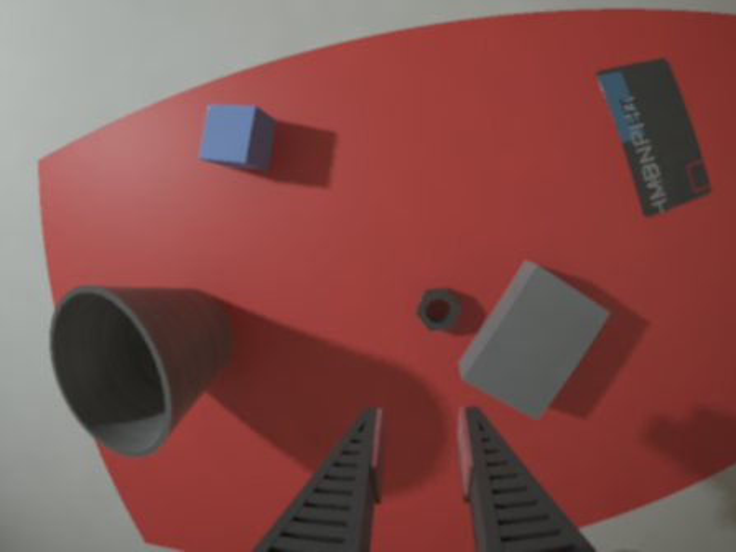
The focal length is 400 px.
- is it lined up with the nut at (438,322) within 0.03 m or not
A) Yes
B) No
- A
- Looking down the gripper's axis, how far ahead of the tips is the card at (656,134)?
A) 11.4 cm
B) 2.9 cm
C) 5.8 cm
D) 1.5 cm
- A
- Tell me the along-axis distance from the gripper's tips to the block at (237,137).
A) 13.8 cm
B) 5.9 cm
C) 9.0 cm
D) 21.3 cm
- C
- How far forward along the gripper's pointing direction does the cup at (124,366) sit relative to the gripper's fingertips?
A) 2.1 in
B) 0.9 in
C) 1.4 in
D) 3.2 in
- A
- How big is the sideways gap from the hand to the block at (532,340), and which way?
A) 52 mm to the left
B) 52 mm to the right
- B
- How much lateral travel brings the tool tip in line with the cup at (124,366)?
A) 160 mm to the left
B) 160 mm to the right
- A
